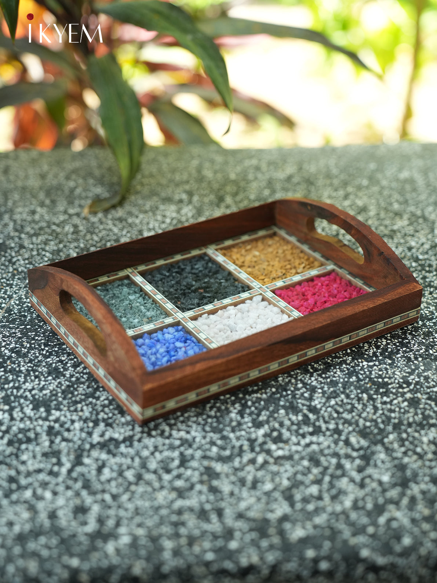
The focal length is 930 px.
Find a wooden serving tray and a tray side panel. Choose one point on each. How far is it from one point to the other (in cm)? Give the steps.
Wooden serving tray: at (247, 350), depth ≈ 73.2 cm
Tray side panel: at (168, 242), depth ≈ 89.8 cm
Gap in the image plane ≈ 11.8 cm
Depth gap = 89.8 - 73.2 = 16.6 cm
Straight-line distance = √(gap in the image plane² + depth gap²) = √(11.8² + 16.6²) = 20.4 cm
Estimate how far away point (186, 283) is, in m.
0.866
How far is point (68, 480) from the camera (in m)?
0.673
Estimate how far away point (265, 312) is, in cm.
81.6
